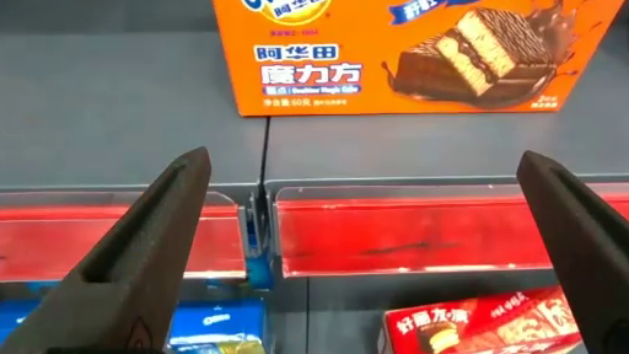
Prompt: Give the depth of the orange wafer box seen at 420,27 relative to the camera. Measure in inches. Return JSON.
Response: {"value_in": 6.9}

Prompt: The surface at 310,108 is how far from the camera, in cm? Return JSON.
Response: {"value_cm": 21.3}

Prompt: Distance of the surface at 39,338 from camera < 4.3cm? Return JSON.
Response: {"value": false}

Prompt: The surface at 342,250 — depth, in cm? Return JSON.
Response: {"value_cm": 19.2}

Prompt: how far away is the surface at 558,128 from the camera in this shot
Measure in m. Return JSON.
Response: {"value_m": 0.204}

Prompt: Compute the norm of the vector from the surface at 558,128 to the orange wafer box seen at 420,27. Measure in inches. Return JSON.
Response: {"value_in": 3.8}

